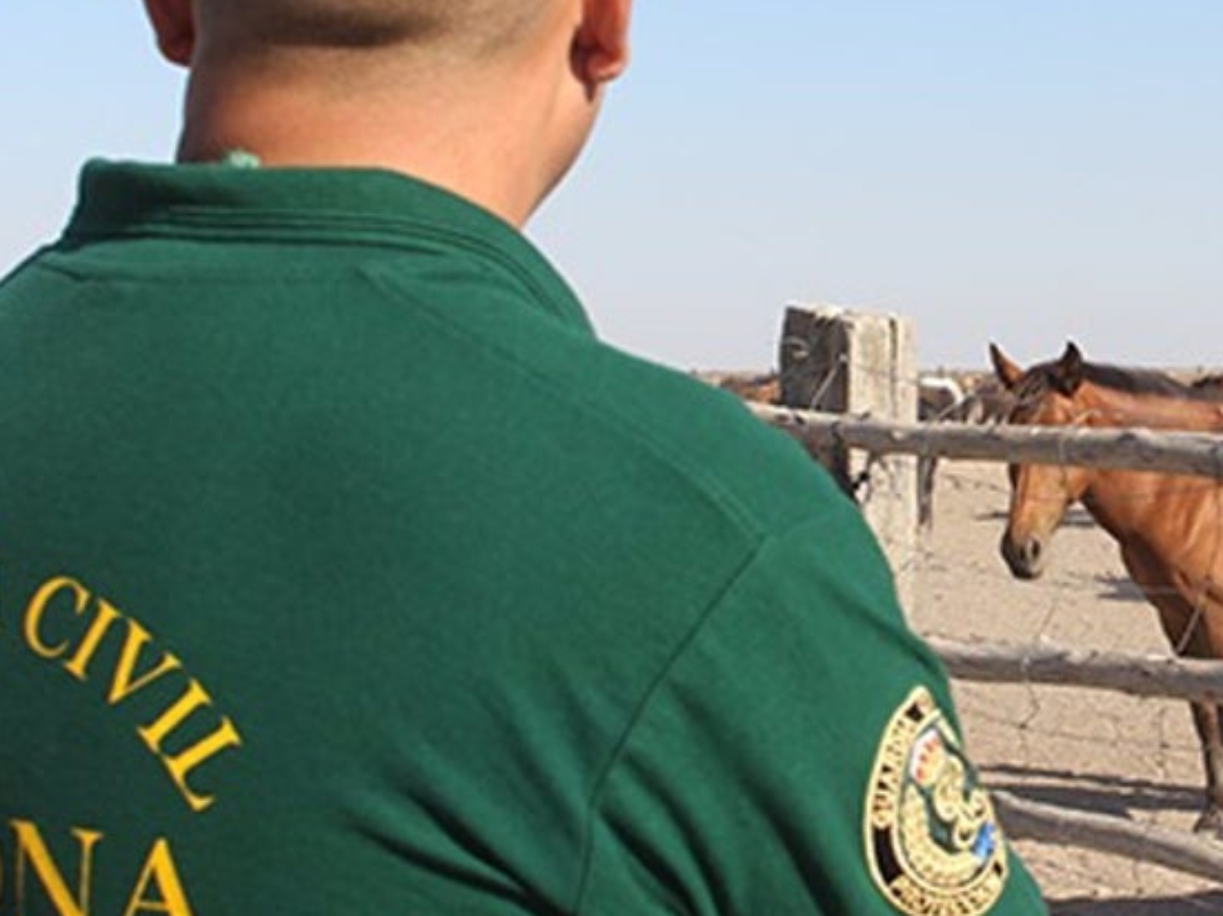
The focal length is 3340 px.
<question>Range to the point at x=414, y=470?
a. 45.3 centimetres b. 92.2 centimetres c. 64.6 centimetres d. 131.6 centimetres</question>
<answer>d</answer>
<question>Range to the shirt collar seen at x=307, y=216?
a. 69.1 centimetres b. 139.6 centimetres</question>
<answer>b</answer>
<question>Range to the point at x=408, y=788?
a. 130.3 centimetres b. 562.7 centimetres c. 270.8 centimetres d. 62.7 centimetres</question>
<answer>a</answer>
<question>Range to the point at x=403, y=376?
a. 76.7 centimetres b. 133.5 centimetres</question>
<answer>b</answer>
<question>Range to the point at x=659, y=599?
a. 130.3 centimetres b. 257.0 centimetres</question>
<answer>a</answer>
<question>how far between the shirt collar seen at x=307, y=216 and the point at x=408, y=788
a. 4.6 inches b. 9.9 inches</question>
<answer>b</answer>
